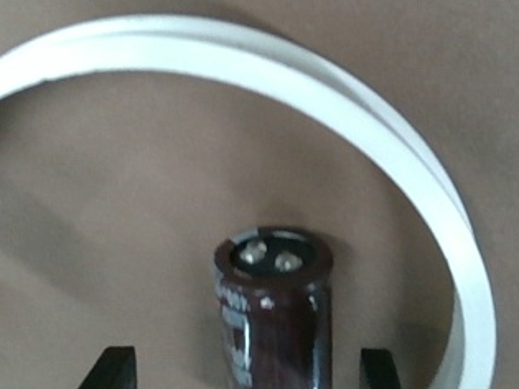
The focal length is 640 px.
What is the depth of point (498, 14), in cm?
14.3
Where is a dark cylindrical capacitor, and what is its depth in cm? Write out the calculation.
Position in the image: (275, 351)
Endpoints: (224, 354), (331, 354)
Size in the image = 331 - 224 = 107 px
Actual size: about 2.7 cm
Distance = focal length * actual size / size in the image = 640 * 2.7 / 107 = 16.1 cm
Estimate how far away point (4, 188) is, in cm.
17.4
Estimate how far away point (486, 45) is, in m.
0.146
